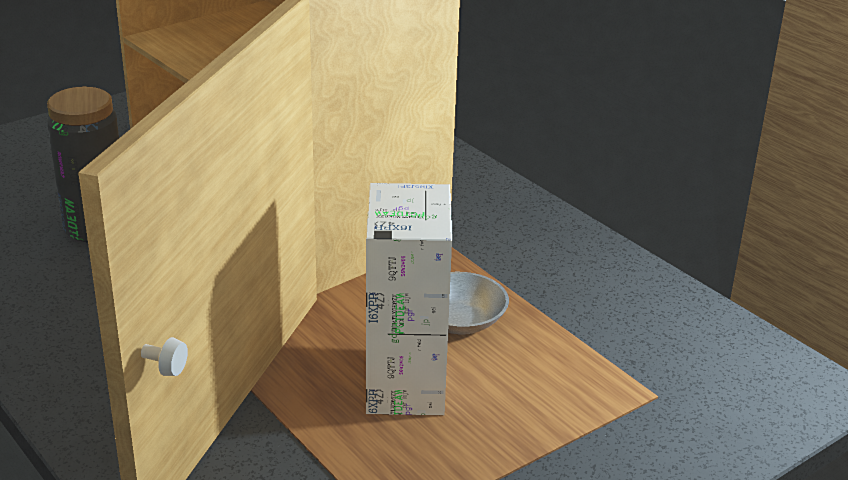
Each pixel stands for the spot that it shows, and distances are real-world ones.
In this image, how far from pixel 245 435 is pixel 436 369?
0.17 metres

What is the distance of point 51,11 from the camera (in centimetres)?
411.7

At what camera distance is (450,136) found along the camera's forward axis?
1.26 meters

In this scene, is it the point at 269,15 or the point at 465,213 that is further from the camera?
the point at 465,213

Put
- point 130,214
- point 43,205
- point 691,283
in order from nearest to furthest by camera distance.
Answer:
point 130,214
point 691,283
point 43,205

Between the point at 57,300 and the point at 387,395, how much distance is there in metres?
0.36

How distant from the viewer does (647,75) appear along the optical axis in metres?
3.80

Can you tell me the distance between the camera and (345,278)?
4.110 ft

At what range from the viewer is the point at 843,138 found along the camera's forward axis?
2248mm

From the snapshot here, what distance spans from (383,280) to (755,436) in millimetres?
350

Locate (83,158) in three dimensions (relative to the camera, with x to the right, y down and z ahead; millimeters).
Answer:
(-339, -81, 1247)

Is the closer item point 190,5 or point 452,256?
point 452,256

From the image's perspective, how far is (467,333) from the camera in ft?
3.83

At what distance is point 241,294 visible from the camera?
1044mm

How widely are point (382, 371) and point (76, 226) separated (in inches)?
16.43

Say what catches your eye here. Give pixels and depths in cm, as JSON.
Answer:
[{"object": "bowl", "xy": [474, 302], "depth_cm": 121.9}]

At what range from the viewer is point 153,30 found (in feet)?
4.53

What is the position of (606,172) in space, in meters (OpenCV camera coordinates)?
(0.477, -0.176, 3.273)
